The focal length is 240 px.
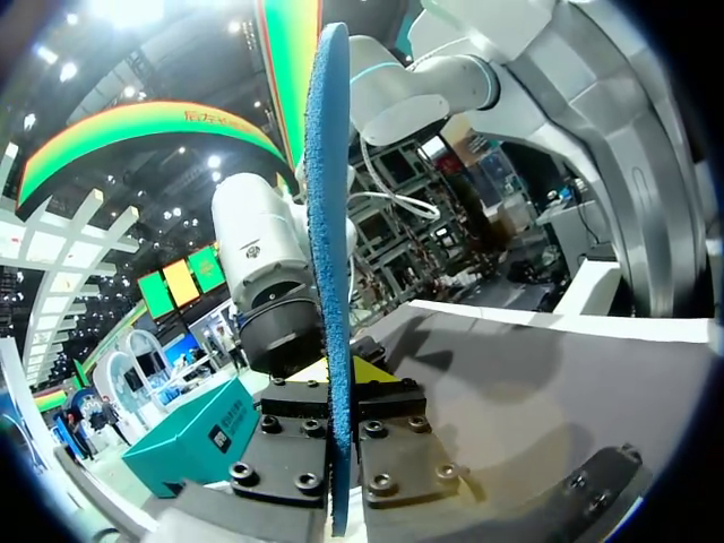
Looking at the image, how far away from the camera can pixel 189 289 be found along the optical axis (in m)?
5.719

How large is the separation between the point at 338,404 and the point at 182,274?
295.77 inches

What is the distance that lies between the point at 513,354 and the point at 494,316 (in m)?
0.153

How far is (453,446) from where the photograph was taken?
0.200m

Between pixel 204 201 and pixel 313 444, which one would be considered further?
pixel 204 201

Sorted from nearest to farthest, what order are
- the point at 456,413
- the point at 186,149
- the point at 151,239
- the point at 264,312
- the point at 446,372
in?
1. the point at 264,312
2. the point at 456,413
3. the point at 446,372
4. the point at 186,149
5. the point at 151,239

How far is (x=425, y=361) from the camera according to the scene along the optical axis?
1.428 ft

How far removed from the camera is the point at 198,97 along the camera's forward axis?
2.997 metres

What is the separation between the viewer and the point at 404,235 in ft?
7.927

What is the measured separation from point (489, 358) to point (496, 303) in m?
1.924

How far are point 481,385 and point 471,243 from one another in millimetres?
2588

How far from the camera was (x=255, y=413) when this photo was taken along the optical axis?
0.557 metres

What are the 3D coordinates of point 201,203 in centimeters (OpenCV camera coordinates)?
(-406.3, -181.1, 529.8)

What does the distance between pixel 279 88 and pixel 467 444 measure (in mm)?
5399

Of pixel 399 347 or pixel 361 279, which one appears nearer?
pixel 399 347

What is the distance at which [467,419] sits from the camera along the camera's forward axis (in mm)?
228

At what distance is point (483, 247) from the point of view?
8.407ft

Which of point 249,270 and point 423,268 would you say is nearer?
point 249,270

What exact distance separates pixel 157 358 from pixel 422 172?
6.753 m

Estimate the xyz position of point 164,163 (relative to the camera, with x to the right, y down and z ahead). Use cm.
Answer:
(-405.1, -229.7, 353.6)

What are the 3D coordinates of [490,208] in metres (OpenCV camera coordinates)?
(1.799, -0.819, 2.724)

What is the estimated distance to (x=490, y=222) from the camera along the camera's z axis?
2712 millimetres

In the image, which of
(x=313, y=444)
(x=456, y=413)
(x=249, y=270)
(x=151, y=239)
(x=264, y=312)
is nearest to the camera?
(x=313, y=444)
